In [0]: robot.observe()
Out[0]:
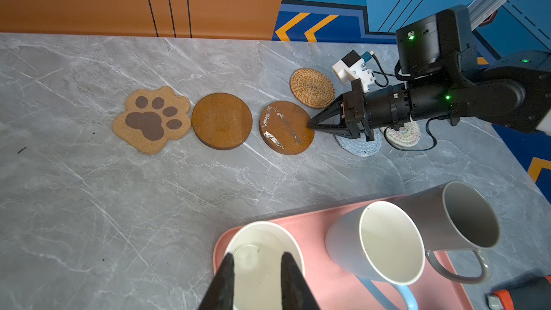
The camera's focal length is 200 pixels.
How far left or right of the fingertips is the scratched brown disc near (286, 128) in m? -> 0.058 m to the right.
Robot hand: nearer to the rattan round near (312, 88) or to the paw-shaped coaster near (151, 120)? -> The paw-shaped coaster.
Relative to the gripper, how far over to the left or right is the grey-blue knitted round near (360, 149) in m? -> 0.210 m to the right.
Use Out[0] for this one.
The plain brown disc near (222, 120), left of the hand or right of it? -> Left.
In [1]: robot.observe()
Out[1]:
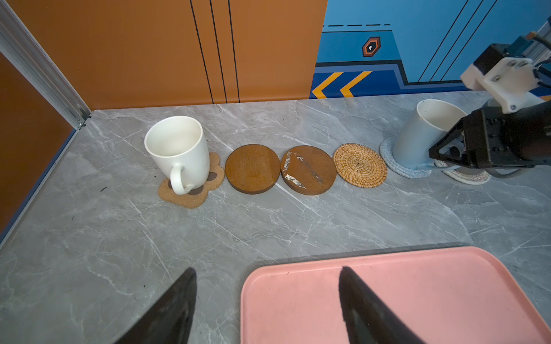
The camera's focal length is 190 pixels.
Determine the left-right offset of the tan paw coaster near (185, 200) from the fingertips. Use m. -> 0.143 m to the left.
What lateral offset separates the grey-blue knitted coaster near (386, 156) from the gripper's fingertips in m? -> 0.252 m to the right.
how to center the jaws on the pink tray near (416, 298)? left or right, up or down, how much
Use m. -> 0.206 m to the right, then 0.178 m down.
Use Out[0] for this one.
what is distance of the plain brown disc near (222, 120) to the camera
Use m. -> 0.364 m.
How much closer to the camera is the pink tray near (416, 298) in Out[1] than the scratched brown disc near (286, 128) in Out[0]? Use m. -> 0.123 m.
